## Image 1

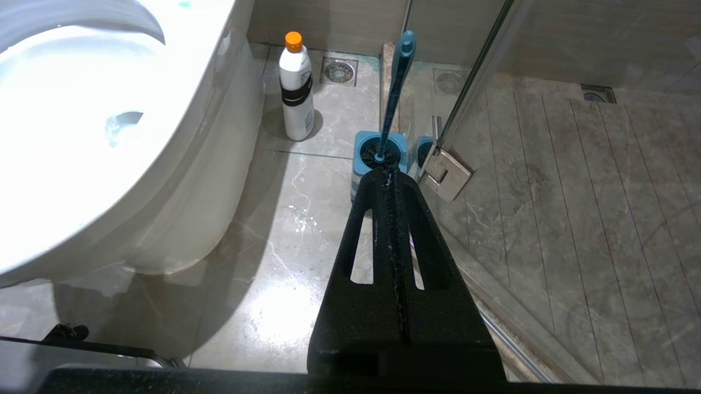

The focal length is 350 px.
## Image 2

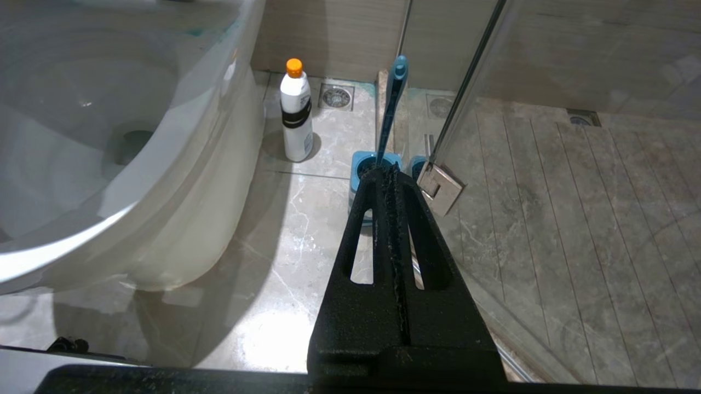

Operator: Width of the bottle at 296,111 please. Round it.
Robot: Approximately 0.07 m.
